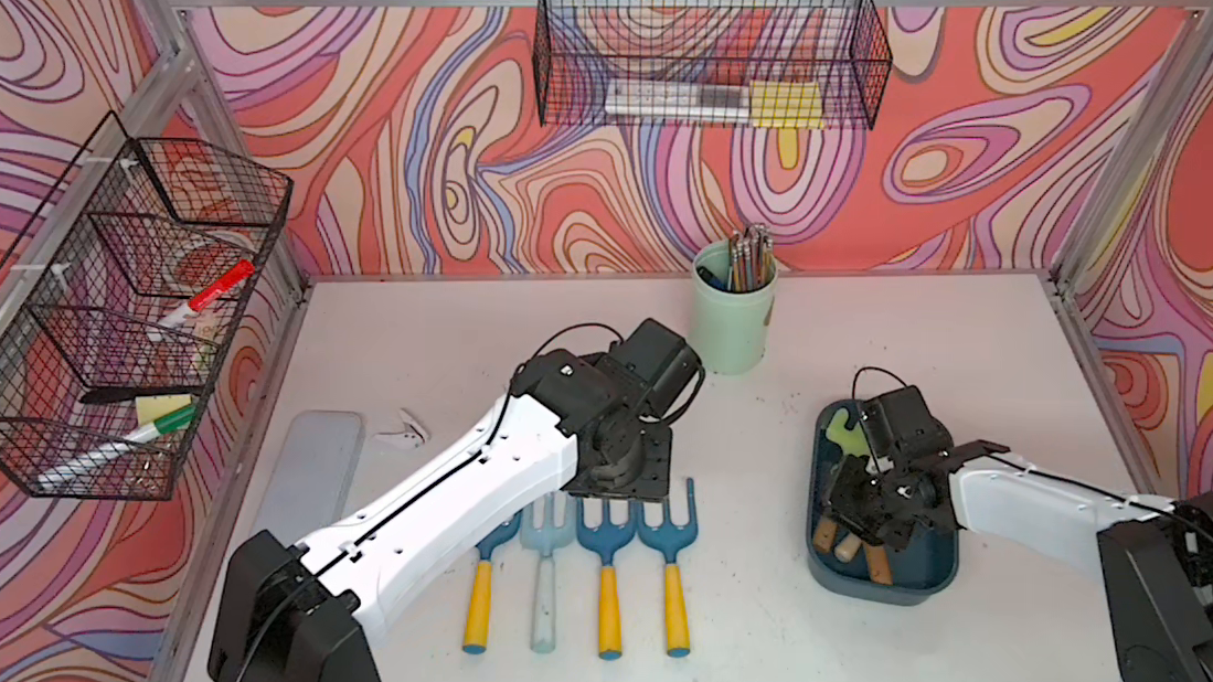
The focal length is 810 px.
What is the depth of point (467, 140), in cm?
109.4
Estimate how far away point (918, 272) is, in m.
1.259
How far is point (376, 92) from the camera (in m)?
1.029
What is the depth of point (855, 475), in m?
0.875
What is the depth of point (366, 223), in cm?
118.8
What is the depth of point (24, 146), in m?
0.734
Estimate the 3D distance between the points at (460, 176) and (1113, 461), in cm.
94.6
